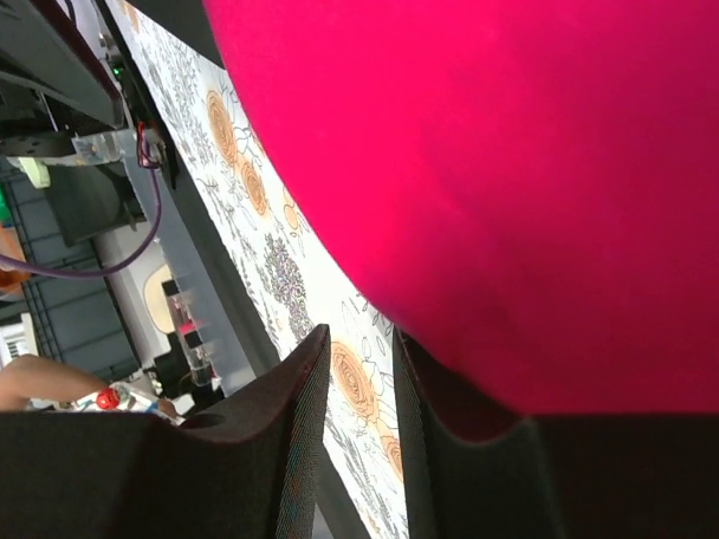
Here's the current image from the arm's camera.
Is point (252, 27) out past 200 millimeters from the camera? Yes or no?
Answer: no
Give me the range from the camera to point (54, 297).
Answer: 2200 millimeters
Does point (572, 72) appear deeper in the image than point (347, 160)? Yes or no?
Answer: no
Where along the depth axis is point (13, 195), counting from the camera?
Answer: 2261 millimeters
